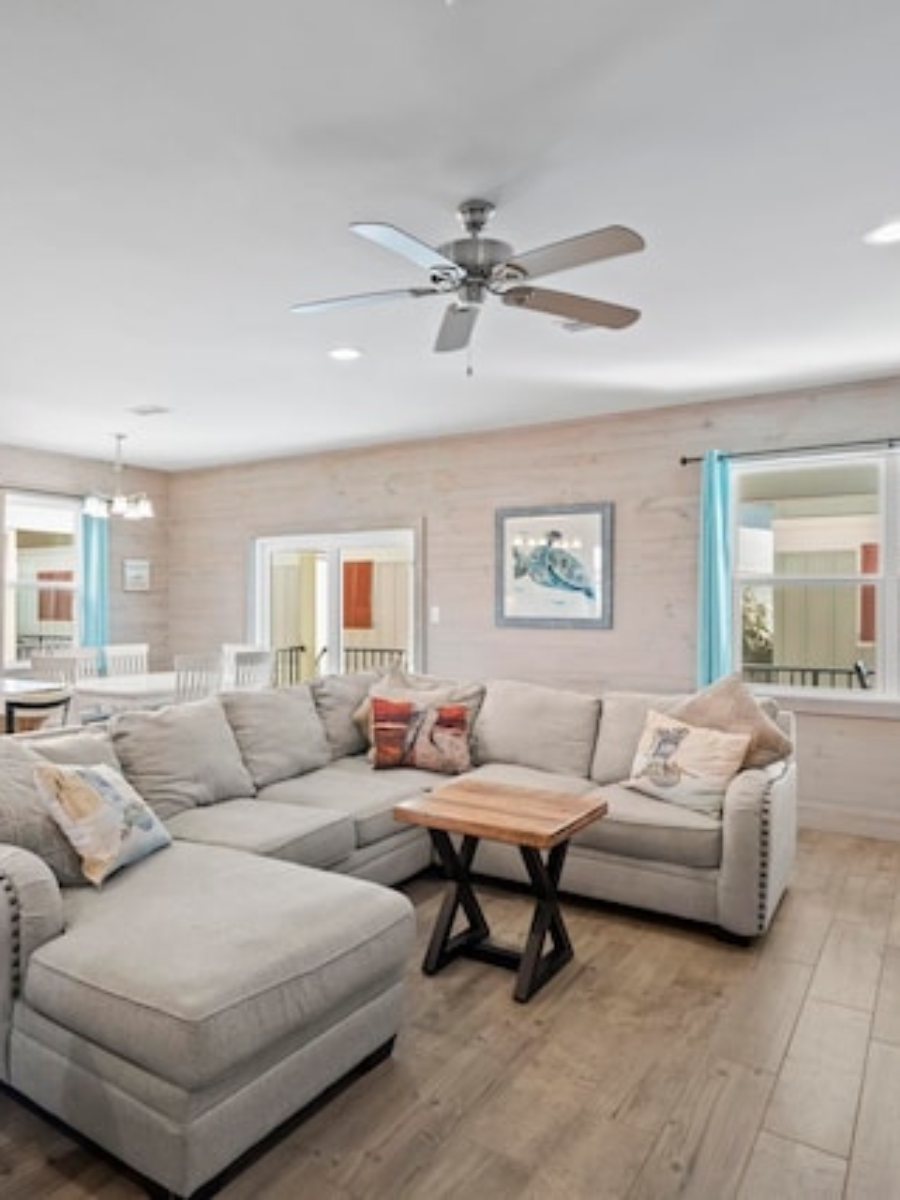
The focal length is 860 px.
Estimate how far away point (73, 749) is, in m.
3.045
